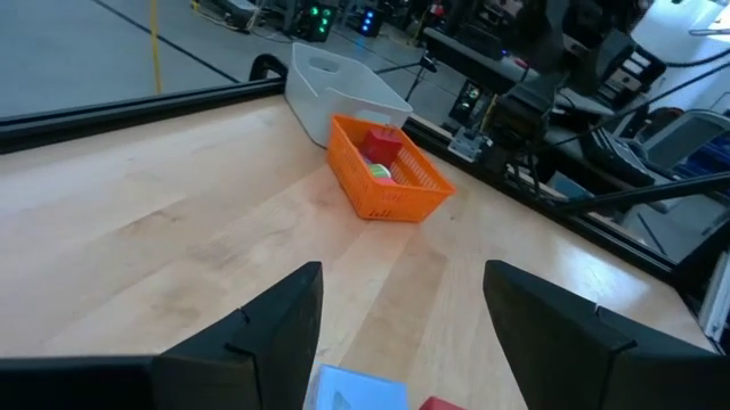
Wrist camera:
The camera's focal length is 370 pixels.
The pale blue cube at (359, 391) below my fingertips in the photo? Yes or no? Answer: yes
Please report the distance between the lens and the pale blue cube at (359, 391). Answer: 21.2 cm
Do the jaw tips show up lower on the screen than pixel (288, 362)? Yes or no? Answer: no
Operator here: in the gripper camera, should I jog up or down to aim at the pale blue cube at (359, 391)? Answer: down
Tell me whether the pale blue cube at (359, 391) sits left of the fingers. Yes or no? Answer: yes
